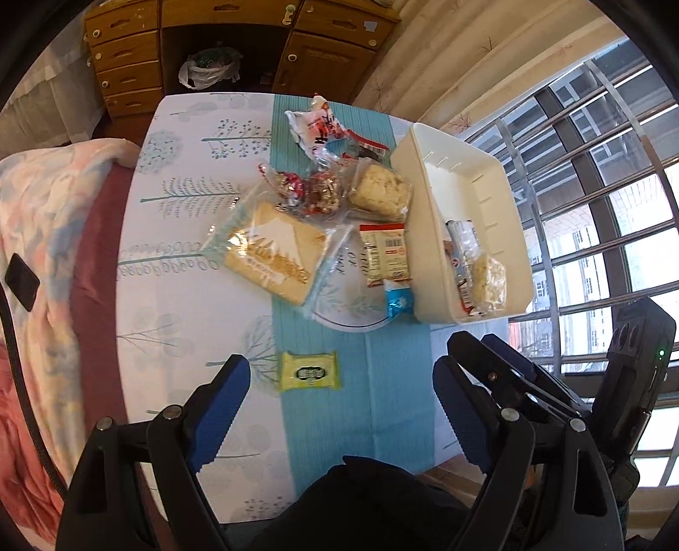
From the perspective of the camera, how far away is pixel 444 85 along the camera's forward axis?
0.471 m

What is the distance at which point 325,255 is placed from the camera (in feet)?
1.091

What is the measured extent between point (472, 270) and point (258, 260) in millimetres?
322

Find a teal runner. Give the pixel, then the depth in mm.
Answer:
(383, 406), 334 mm

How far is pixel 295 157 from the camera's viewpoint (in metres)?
0.370

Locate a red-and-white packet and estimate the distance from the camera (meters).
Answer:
(386, 251), 0.364 meters

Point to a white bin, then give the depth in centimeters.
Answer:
(504, 203), 44.7 centimeters

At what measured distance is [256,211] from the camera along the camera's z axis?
302 mm

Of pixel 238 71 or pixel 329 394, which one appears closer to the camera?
pixel 329 394

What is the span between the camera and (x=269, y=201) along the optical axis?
307mm

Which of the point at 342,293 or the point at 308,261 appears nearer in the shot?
the point at 308,261

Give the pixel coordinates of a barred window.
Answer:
(599, 212)

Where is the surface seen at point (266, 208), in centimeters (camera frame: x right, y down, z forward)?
(-8.8, -8.1, 30.6)

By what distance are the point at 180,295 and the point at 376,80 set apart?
965 millimetres

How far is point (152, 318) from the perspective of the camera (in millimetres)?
254

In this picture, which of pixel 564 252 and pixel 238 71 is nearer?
pixel 564 252

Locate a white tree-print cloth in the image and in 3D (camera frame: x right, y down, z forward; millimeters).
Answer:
(181,238), at (-197, -49, 287)

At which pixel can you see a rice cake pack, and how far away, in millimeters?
[379,192], 329 millimeters

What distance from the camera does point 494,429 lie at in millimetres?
63

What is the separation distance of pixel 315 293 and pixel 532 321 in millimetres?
569

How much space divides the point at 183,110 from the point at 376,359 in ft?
1.629

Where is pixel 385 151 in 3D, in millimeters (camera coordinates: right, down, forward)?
(82, -222, 435)

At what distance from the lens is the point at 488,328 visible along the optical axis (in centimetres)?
44.4
